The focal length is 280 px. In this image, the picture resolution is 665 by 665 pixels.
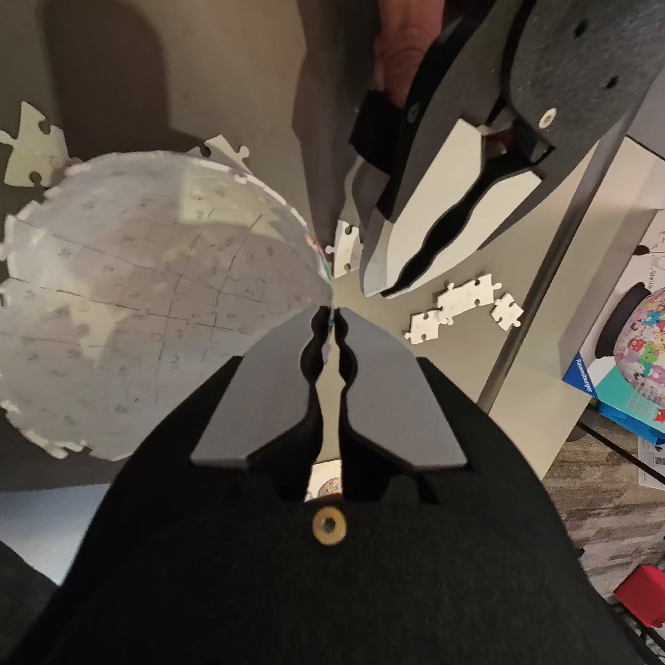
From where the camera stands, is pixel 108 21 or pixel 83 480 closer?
pixel 108 21

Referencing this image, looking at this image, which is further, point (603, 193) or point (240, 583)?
point (603, 193)

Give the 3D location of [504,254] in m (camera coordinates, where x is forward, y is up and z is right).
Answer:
(0.245, 0.068, 0.151)

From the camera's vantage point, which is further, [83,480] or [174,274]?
[83,480]

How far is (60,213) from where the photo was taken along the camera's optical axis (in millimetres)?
108

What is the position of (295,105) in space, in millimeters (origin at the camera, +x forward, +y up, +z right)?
(168, 136, -22)

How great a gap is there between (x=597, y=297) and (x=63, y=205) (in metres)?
0.424

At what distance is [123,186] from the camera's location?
0.113 meters

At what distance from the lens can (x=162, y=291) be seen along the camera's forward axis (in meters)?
0.170

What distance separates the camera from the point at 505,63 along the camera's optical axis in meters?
0.085

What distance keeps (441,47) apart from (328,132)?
106 mm

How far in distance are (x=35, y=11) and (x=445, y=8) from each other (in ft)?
0.602

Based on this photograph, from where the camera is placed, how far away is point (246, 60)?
0.154 metres

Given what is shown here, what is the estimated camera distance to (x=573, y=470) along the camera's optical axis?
1713mm

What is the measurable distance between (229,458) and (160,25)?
20.9 centimetres

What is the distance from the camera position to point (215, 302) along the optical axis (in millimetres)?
185

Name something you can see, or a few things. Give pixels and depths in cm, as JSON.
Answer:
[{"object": "puzzle box", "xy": [629, 360], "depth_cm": 27.4}]

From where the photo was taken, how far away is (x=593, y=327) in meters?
0.305
